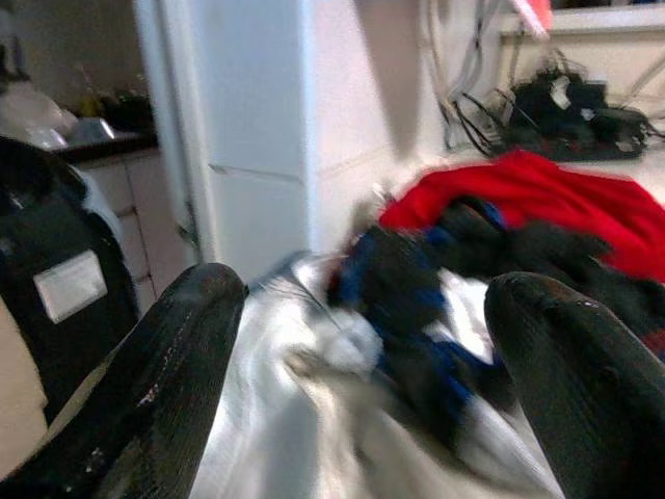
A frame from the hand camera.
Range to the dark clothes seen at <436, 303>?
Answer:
222 mm or so.
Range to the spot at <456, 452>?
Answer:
165 mm or so.
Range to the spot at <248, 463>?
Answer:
184 mm or so.
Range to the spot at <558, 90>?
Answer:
758 mm or so.
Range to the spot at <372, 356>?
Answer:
221 mm or so.
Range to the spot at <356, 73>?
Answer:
408 mm or so.
